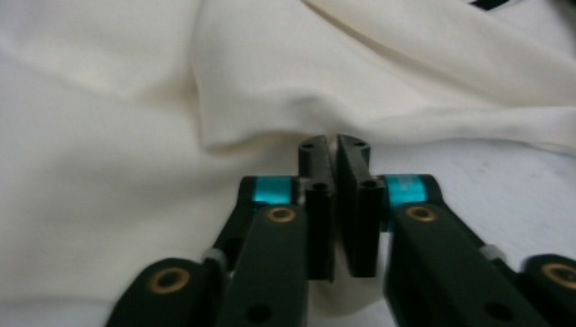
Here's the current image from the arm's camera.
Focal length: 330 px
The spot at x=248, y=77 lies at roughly 168 mm from the camera.
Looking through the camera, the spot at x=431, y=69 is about 182 mm away.
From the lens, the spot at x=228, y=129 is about 163 mm away.
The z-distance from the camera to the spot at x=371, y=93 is 174 mm.
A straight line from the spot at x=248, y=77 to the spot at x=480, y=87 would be 129 mm long.
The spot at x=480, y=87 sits 179 mm from the camera.
